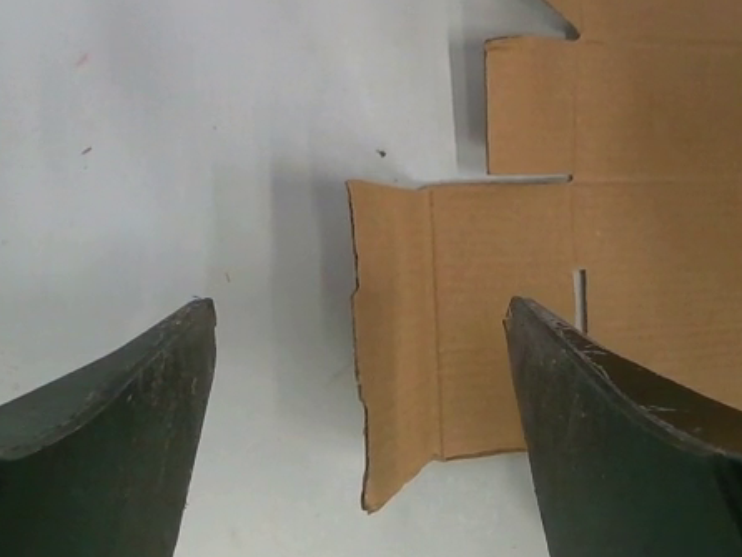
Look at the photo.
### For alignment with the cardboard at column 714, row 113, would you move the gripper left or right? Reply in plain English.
The cardboard at column 714, row 113 lies to the gripper's right.

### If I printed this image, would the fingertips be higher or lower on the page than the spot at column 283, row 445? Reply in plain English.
In the image, the fingertips appear higher than the spot at column 283, row 445.

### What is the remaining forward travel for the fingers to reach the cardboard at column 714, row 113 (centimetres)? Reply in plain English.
Counting only the direction the gripper points, the cardboard at column 714, row 113 is ahead of the jaw tips by 9.6 cm.

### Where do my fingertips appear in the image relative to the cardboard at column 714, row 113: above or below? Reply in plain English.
The fingertips appear below the cardboard at column 714, row 113 in the image.

